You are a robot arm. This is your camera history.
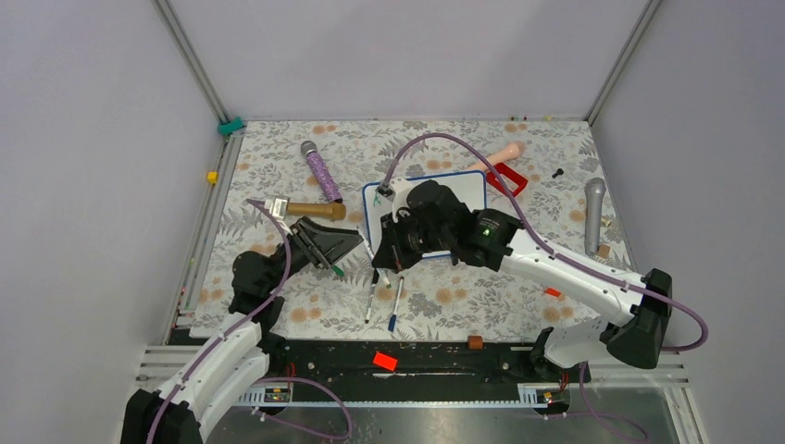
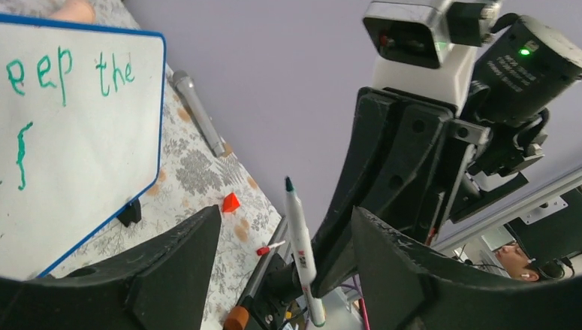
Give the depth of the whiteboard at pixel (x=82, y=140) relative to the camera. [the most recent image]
29.4 centimeters
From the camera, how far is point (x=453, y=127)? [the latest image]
18.2 centimeters
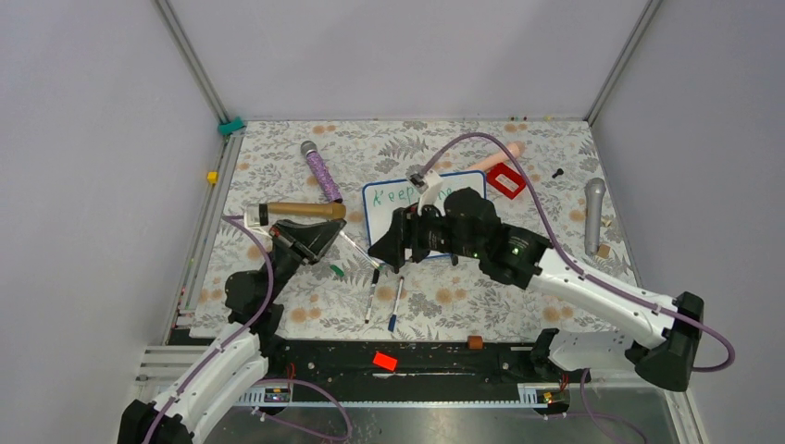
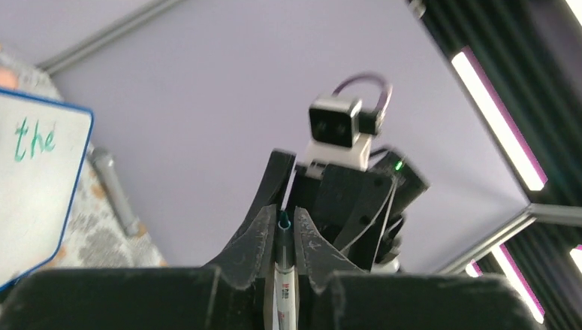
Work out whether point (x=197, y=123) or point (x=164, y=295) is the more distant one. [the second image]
Point (x=197, y=123)
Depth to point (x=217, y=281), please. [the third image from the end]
49.9 centimeters
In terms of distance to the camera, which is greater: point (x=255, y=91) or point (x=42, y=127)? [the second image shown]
Point (x=255, y=91)
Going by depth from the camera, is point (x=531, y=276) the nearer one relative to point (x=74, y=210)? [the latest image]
No
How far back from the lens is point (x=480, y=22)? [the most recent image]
206.0 centimeters
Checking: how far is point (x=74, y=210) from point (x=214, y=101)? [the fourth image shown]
43.4 centimeters
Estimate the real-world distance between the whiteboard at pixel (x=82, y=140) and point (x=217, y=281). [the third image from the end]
30.0 centimeters
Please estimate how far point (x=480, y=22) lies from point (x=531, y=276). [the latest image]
219.1 centimeters
